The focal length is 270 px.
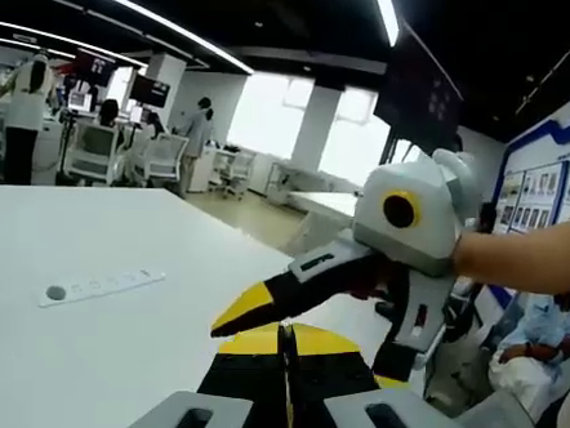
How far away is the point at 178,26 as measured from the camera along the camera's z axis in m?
3.359

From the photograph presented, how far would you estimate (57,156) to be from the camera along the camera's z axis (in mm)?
2094

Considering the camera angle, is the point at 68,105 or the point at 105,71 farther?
the point at 105,71

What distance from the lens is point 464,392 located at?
3.137ft

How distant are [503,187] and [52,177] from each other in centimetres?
588.0

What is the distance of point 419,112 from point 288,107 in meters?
4.782

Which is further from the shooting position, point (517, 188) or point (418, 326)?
point (517, 188)

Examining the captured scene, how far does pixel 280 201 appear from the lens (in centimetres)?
523.0

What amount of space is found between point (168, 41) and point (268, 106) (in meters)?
2.753

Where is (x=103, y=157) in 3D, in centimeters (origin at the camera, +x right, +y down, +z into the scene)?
(-166.8, -48.9, 206.5)

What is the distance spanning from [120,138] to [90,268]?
2.209 metres

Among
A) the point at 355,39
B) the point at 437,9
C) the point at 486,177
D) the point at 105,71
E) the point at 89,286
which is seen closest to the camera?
the point at 89,286

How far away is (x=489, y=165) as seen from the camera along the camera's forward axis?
3.520 m

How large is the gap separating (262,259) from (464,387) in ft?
4.132

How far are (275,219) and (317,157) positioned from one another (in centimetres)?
162.5

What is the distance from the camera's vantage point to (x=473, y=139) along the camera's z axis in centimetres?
363.0

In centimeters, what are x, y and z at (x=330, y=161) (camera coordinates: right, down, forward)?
(85.9, -97.5, 499.8)

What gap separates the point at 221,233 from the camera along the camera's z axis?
0.905 meters

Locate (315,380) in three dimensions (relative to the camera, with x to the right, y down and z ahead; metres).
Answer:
(0.008, 0.046, 0.065)

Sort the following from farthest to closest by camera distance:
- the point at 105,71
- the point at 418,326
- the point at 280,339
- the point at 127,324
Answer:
the point at 105,71 → the point at 127,324 → the point at 418,326 → the point at 280,339

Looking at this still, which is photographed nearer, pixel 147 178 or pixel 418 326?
pixel 418 326

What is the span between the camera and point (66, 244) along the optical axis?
18.62 inches

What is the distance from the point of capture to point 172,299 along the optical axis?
0.481m
